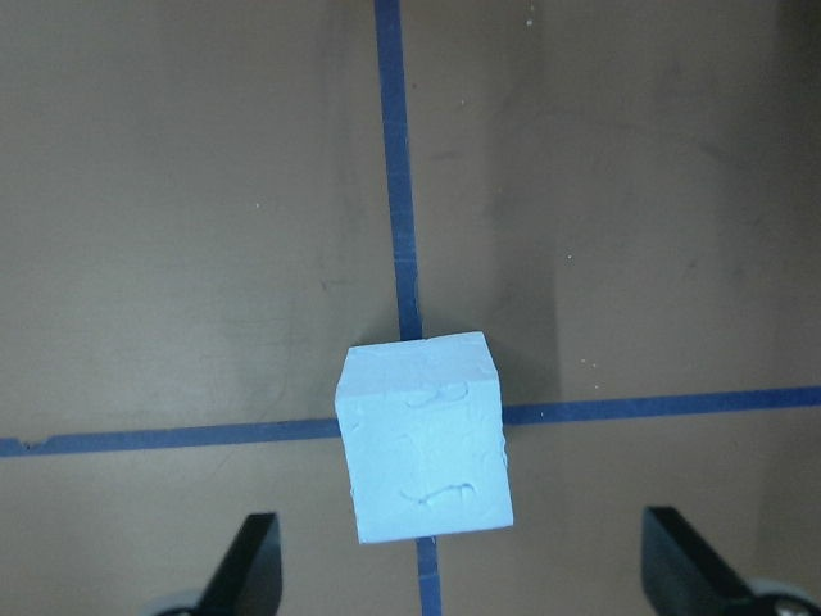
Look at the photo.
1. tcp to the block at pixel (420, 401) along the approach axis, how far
55 mm ahead.
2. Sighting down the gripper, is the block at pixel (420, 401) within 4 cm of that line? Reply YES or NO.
YES
